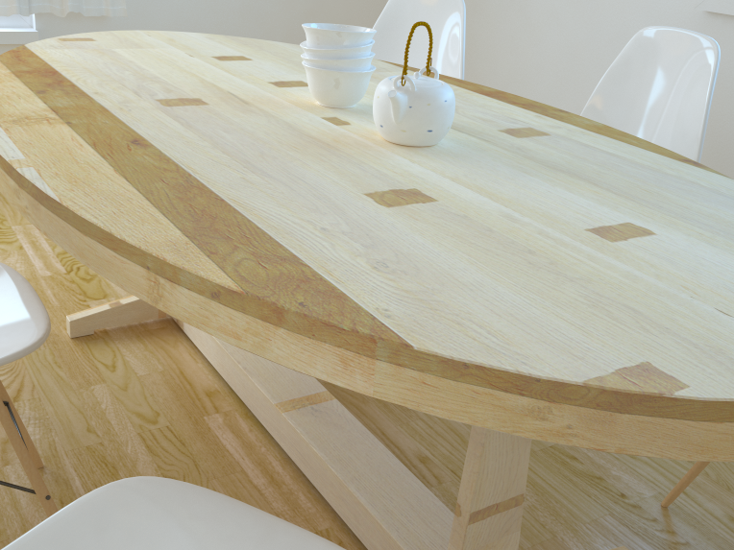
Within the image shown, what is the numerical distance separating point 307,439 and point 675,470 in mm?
833

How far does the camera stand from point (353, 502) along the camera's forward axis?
161cm

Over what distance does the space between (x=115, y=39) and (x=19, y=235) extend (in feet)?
2.96

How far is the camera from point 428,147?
149 centimetres

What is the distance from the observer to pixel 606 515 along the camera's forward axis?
5.74 feet

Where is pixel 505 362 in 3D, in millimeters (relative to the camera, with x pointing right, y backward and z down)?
(129, -791, 81)

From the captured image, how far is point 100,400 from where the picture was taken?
6.53ft

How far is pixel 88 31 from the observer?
3.56 metres

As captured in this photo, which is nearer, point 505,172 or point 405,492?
point 505,172

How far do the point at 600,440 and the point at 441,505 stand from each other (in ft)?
2.80

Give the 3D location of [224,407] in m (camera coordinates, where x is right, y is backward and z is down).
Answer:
(-0.33, -2.00, 0.31)

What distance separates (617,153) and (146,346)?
51.4 inches

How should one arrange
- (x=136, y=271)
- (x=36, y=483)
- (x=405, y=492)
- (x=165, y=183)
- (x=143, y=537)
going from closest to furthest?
(x=143, y=537), (x=136, y=271), (x=165, y=183), (x=36, y=483), (x=405, y=492)

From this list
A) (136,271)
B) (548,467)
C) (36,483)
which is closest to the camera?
(136,271)

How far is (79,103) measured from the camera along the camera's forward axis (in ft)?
5.20

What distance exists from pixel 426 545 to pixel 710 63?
51.5 inches

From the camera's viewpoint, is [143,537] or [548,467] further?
[548,467]

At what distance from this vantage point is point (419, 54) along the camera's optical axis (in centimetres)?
270

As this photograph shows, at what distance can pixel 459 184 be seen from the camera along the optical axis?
1299 millimetres

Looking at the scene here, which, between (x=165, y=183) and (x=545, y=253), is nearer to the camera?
(x=545, y=253)

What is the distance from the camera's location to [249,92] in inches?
70.7

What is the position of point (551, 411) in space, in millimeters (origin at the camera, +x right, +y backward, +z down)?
(169, -782, 125)

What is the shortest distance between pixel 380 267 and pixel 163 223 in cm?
28
